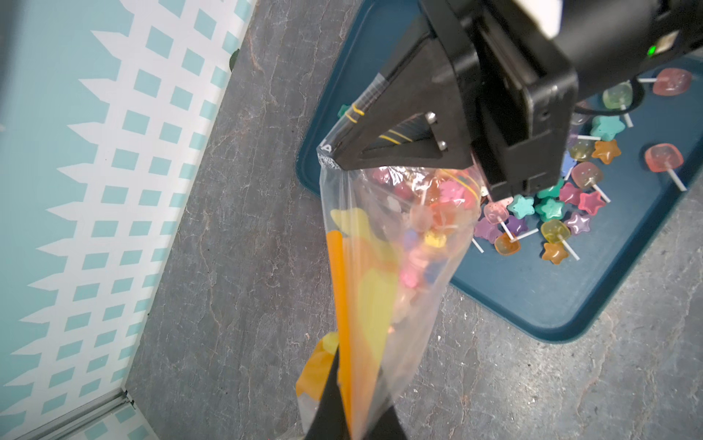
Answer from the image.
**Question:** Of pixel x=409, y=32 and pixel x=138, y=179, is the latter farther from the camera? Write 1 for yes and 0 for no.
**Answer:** 1

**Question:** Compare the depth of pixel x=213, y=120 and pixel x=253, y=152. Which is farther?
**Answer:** Pixel x=213, y=120

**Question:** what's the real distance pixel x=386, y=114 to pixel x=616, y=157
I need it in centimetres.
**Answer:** 25.9 cm

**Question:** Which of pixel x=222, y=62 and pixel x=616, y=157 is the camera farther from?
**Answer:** Pixel x=222, y=62

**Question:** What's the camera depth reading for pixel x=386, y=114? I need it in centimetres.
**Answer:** 12.1 cm

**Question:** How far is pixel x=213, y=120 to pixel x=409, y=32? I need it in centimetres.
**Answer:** 49.8 cm

